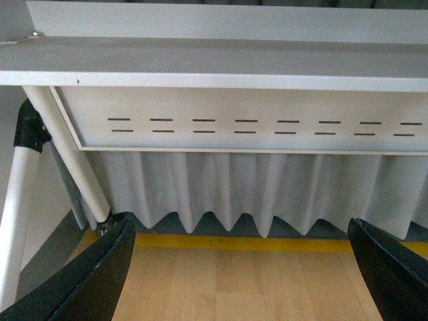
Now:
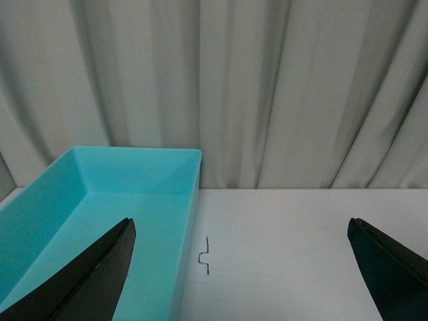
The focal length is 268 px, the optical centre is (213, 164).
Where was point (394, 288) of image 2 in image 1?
on the gripper
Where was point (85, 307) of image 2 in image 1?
on the gripper
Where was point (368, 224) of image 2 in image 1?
on the gripper
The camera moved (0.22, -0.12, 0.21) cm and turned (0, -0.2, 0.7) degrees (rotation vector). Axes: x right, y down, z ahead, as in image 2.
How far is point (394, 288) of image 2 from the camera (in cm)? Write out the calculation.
In image 1: it moves with the camera, so can't triangulate
Depth by eye: about 7.9 cm
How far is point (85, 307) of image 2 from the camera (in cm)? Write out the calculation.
In image 1: it moves with the camera, so can't triangulate
Depth by eye: about 6.9 cm
